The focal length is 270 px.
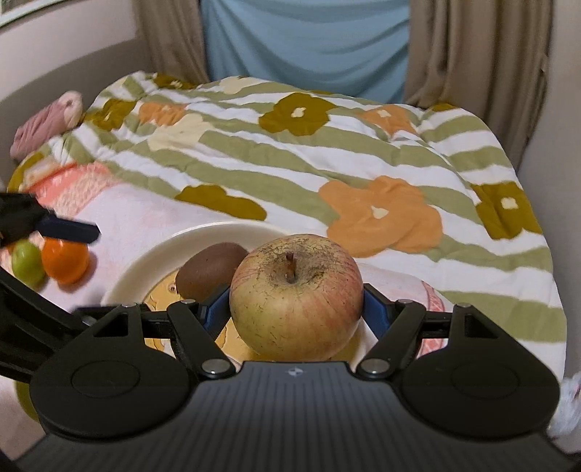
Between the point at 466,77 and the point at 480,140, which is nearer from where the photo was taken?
the point at 480,140

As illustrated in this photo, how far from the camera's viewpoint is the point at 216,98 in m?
1.084

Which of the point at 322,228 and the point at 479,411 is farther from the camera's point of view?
the point at 322,228

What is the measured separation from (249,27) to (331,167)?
112.5 cm

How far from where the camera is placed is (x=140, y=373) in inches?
1.88

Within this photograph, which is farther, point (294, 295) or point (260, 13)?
point (260, 13)

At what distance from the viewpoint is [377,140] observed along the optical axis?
0.687m

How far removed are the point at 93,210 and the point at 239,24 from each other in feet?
4.624

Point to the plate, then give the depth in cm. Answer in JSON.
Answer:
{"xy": [145, 261], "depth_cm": 21.3}

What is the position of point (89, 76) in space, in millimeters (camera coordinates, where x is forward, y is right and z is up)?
(943, -1064, 771)

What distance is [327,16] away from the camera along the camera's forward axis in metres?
1.036

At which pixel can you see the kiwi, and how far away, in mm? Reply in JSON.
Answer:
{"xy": [211, 269], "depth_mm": 195}

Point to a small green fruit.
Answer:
(27,263)

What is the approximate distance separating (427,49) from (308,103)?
0.545 m

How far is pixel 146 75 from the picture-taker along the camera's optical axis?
114.9cm

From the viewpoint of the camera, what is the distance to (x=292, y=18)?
1096 mm

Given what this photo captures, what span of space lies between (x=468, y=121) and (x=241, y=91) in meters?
0.911

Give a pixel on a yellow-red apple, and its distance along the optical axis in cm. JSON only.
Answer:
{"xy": [296, 298], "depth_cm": 10.6}

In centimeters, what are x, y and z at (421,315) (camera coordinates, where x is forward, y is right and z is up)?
(8.2, 4.4, -3.1)

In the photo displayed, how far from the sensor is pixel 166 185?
0.674 metres

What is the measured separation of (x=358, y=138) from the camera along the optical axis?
69.2 cm
